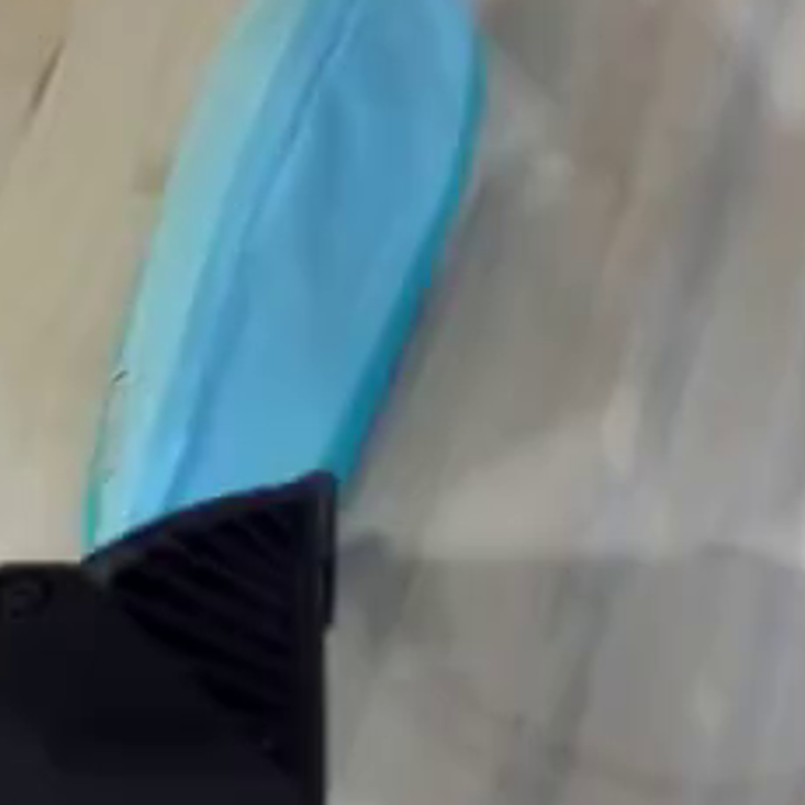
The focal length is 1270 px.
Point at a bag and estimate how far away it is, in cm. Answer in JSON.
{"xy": [295, 204], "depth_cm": 36.8}
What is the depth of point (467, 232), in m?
0.442
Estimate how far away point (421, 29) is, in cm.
40.0
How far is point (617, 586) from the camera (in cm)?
41.4
